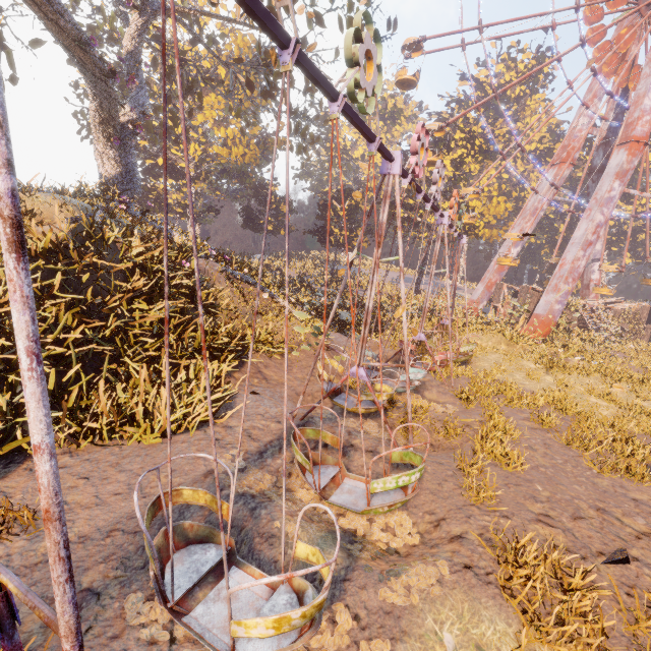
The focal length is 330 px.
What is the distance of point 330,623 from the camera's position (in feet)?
12.9

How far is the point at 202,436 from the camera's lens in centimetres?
692

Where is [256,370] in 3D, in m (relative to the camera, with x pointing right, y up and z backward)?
(-2.37, -1.56, -11.25)

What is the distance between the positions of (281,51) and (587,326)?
3443cm

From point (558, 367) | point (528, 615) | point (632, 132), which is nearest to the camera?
point (528, 615)

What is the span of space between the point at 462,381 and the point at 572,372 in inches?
275

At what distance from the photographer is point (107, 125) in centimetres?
1500

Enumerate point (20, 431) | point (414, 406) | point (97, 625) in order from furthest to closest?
point (414, 406) → point (20, 431) → point (97, 625)

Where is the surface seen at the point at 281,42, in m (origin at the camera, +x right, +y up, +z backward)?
(-0.44, 2.81, -3.23)

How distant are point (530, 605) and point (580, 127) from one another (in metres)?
38.2

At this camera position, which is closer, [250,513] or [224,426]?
[250,513]

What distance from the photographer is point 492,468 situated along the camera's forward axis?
7191mm

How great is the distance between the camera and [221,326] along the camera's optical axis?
1097 cm

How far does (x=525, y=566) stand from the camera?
454cm

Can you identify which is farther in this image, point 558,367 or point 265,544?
point 558,367

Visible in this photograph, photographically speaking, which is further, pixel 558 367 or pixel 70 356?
pixel 558 367

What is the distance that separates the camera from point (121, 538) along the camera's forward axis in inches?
180

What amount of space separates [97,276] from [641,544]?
41.0ft

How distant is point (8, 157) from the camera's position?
1356 millimetres

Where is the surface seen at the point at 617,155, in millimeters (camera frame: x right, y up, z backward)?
(21998, 12816, -24484)

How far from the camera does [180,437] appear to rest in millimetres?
6773

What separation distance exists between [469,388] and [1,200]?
13300 mm

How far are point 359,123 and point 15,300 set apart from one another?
493cm
